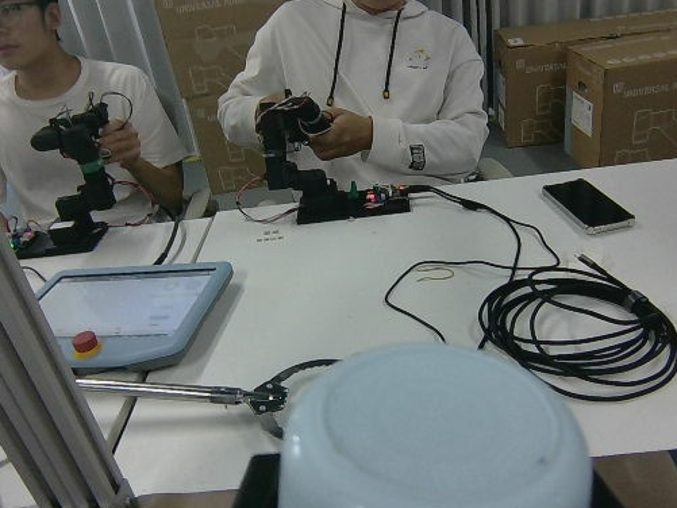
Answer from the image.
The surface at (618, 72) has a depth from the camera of 2.36 m.
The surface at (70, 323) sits 0.88 m from the camera.
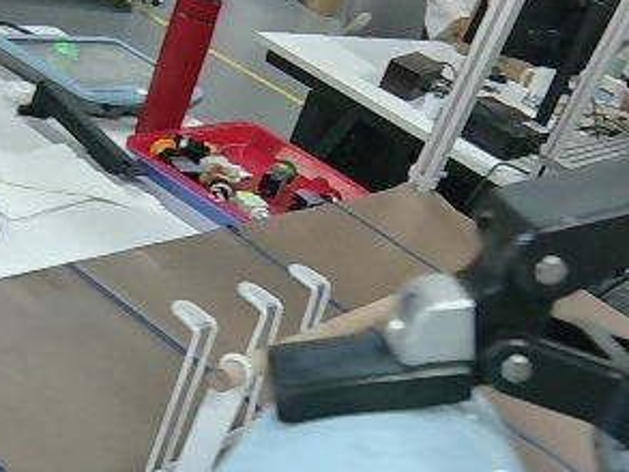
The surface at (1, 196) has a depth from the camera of 1.11 m.
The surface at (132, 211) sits 1.21 m from the camera.
